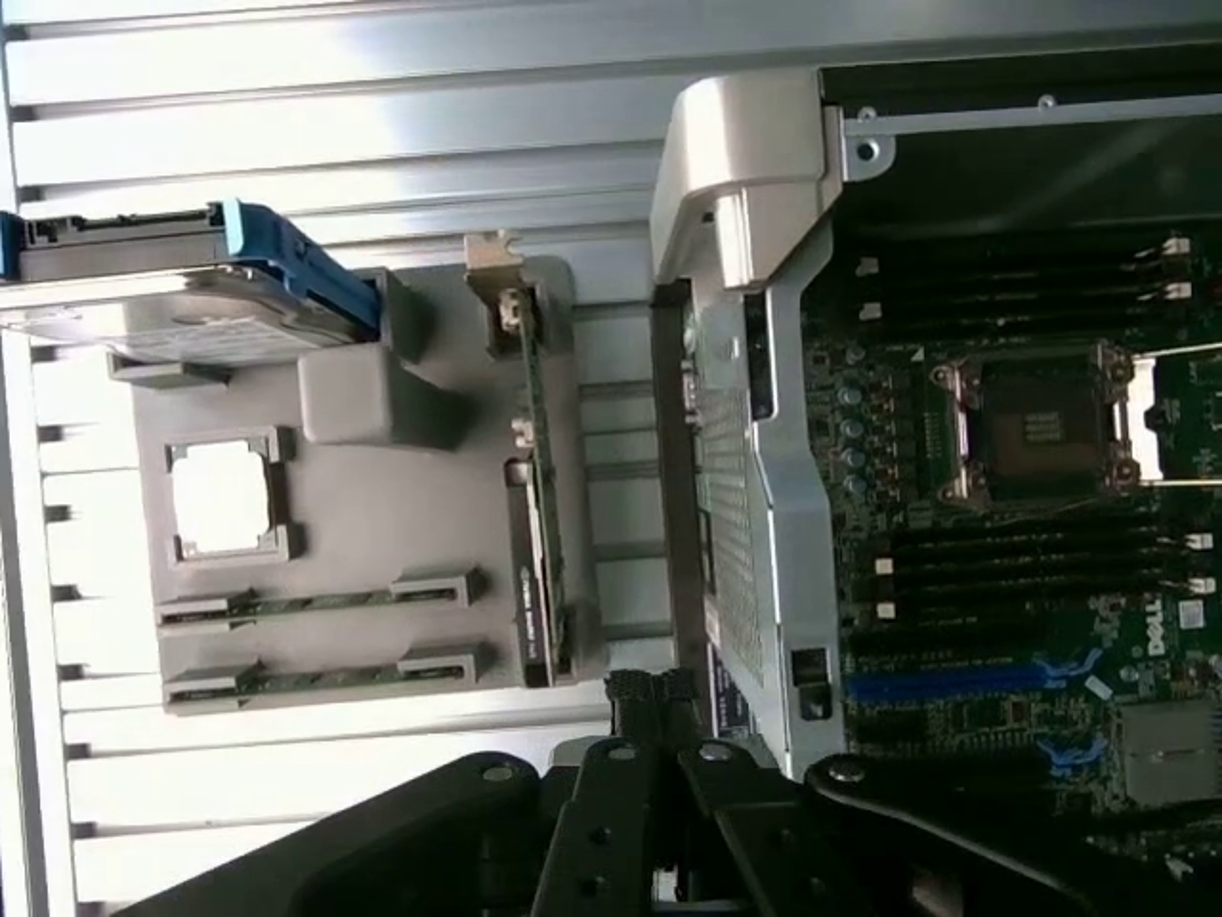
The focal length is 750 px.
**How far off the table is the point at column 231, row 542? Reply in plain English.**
Its height is 2.1 cm.

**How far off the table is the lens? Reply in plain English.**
It's 37.0 cm up.

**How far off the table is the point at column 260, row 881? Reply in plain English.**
It's 29.4 cm up.

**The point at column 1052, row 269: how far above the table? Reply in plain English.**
It's 1.5 cm up.

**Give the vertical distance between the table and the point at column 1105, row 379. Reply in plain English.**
Its height is 1.6 cm.

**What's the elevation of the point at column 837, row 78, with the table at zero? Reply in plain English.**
It's 16.6 cm up.

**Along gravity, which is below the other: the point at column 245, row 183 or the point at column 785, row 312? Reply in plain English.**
It's the point at column 245, row 183.

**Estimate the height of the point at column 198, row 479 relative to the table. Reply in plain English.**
It's 2.1 cm up.

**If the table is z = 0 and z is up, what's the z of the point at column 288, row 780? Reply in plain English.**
It's 0.0 cm up.

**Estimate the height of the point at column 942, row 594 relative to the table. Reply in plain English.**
Its height is 1.5 cm.

